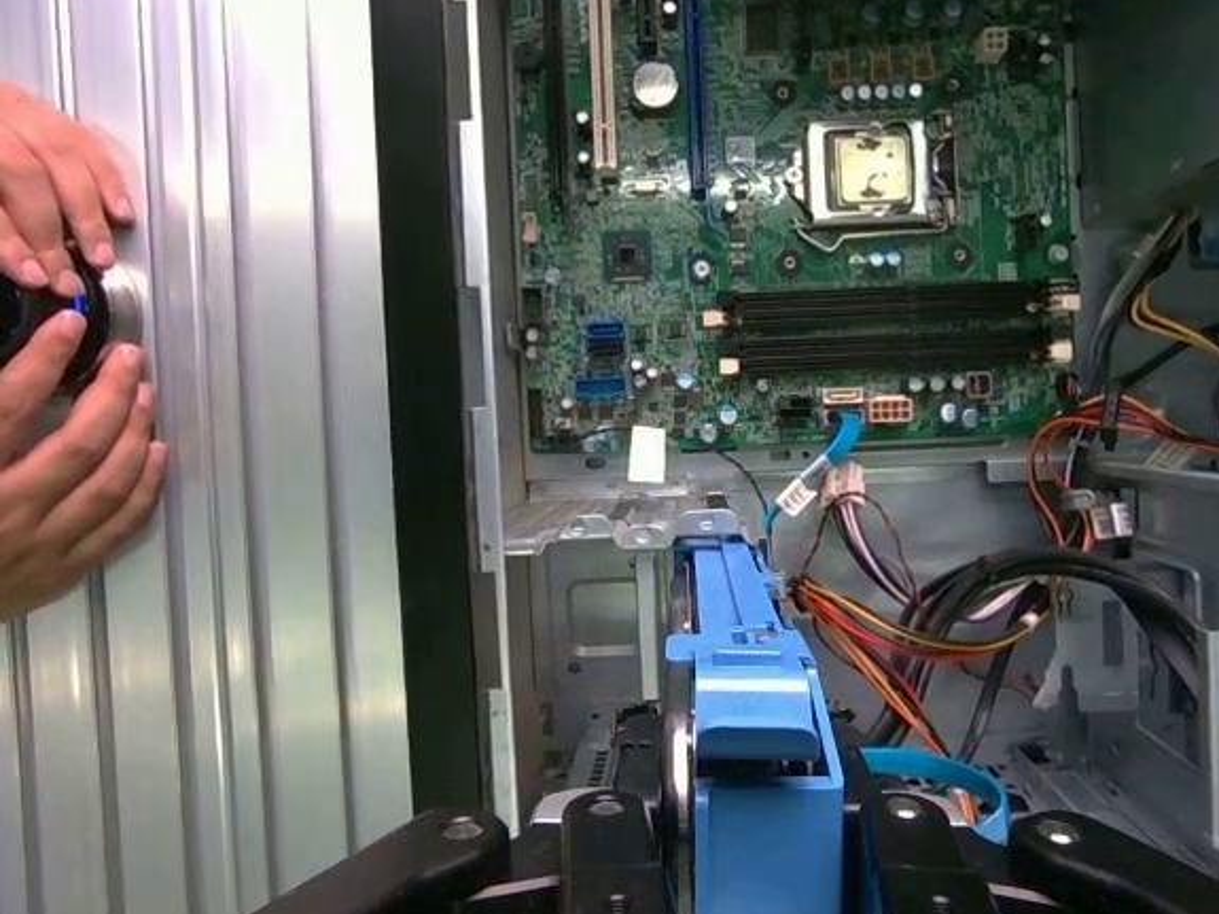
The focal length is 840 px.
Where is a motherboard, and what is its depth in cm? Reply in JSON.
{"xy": [793, 166], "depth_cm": 37.0}
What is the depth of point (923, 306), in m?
0.37
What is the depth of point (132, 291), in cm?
39.3
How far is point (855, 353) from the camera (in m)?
0.37
